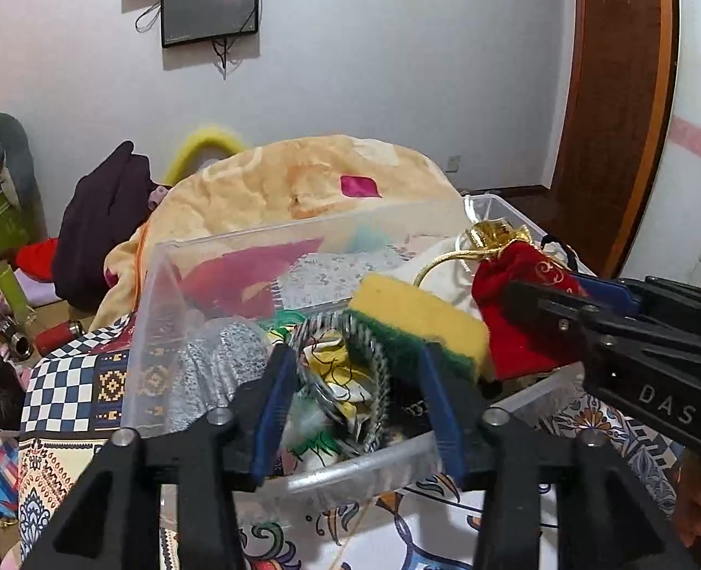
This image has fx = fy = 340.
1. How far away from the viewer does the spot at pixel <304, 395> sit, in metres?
0.137m
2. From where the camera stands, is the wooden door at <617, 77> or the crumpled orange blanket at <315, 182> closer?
The crumpled orange blanket
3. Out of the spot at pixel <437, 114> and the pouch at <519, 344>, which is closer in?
The pouch at <519, 344>
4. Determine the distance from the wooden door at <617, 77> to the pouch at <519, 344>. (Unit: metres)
2.131m
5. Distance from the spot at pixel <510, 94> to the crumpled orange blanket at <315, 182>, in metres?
1.607m
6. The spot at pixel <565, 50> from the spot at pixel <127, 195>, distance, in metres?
2.436m
